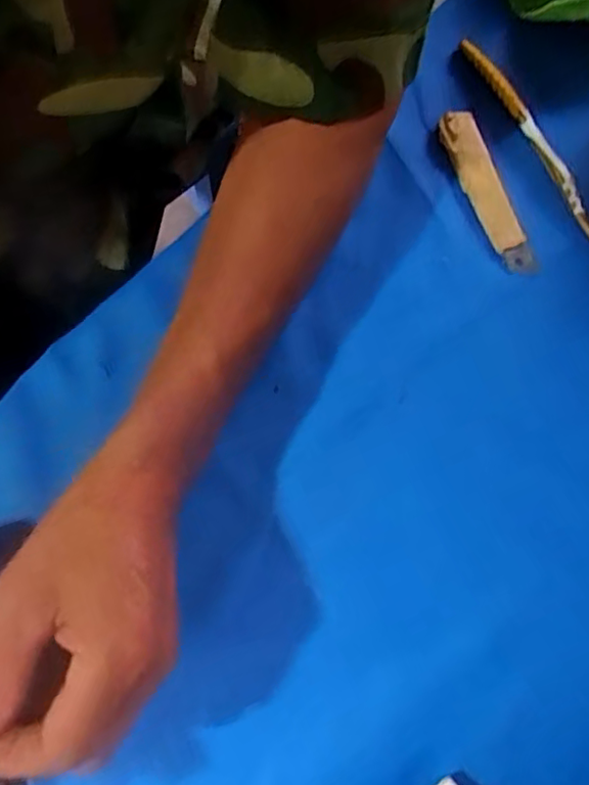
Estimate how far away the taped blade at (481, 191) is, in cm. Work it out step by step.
Endpoints: (448, 111), (521, 273)
Actual size: about 10.8 cm
Size in the image = sqrt((521 - 448)^2 + (273 - 111)^2) = 178 px
Focal length: about 630 px
Depth = focal length * actual size / size in the image = 630 * 10.8 / 178 = 38.2 cm
